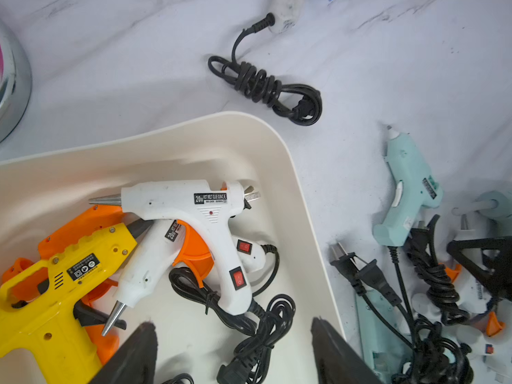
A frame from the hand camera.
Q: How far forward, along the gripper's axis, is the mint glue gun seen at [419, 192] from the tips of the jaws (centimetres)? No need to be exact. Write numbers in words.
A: twenty centimetres
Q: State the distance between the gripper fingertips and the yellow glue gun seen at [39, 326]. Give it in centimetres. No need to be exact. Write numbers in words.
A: fifteen centimetres
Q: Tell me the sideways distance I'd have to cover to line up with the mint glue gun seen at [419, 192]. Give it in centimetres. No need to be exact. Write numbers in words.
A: right: twenty-four centimetres
